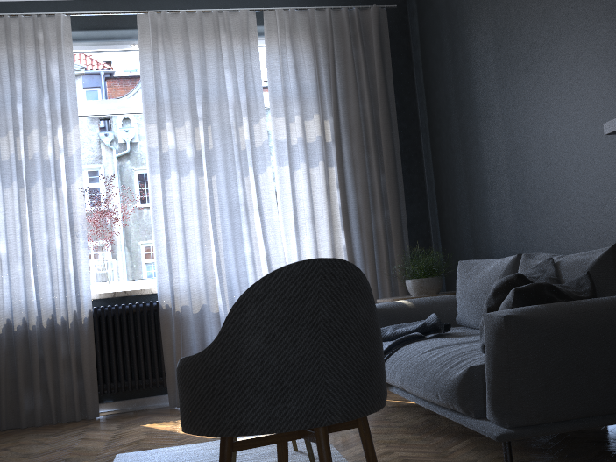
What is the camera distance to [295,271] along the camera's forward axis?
2.08 m

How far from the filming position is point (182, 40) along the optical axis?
562 cm

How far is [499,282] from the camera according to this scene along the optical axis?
2888 mm

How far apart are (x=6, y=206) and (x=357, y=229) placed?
7.84 feet

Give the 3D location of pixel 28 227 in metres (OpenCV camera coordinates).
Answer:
(-1.87, -0.02, 5.37)

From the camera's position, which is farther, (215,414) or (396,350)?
(396,350)

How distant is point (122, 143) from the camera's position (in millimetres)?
5885

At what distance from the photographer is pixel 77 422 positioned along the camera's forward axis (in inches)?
207

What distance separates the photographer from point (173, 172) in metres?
5.54

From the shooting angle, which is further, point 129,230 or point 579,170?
point 129,230

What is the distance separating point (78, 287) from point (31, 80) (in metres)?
1.46

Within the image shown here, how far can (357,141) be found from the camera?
5696 millimetres

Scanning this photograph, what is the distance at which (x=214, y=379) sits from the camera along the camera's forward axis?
2.14m

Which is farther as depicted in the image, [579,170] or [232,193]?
[232,193]

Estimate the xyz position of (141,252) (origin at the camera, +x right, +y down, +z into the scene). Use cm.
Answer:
(-122, 16, 584)

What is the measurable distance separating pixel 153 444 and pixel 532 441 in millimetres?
1992

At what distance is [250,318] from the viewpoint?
2.09 meters

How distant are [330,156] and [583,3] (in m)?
2.52

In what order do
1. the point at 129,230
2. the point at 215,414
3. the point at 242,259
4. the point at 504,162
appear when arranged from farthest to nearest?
1. the point at 129,230
2. the point at 242,259
3. the point at 504,162
4. the point at 215,414

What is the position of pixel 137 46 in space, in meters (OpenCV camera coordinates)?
(-1.27, -1.38, 5.93)

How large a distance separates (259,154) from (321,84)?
695 mm

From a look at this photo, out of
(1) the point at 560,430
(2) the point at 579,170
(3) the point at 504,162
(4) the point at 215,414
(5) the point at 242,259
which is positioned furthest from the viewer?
(5) the point at 242,259

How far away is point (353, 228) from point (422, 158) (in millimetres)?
849
